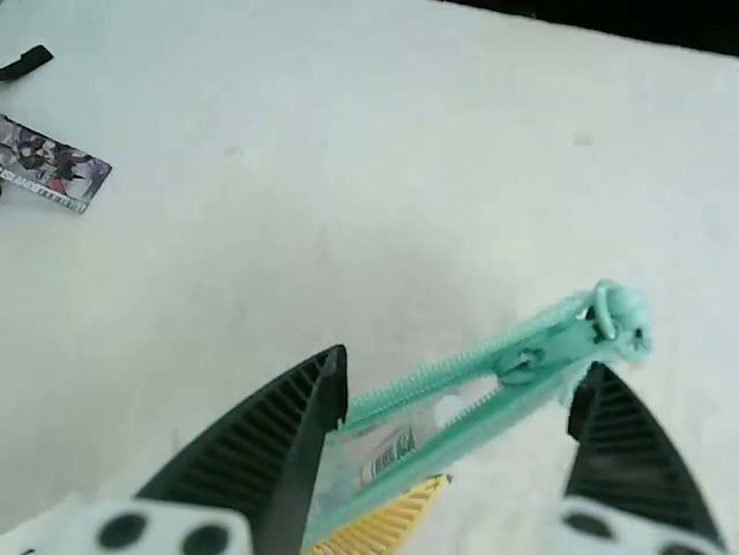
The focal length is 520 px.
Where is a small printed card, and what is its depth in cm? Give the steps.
Pixel: (37, 162)
Opposite edges: (33, 191), (56, 141)
Apparent size = √((56 − 33)² + (191 − 141)²) = 55 px
Physical size ≈ 4.5 cm
Depth = focal length × physical size / apparent size = 520 × 4.5 / 55 = 42.5 cm
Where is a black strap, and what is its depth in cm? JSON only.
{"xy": [37, 57], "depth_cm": 49.3}
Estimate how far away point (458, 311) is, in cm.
35.5
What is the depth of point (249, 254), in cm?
39.2
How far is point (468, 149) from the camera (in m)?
0.407
